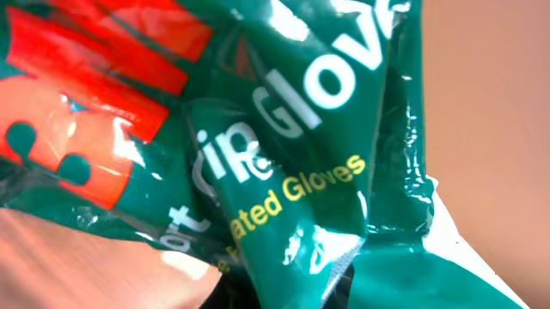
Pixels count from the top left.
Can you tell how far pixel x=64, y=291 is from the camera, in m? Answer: The depth is 0.360 m.
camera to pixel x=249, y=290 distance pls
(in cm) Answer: 6.7 cm.
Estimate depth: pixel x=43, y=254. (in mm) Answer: 350 mm from the camera.
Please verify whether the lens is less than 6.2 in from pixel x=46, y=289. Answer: nope
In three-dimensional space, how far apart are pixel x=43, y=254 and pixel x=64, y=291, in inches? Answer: Estimated: 2.2 in.
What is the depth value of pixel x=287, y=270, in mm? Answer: About 61 mm from the camera.
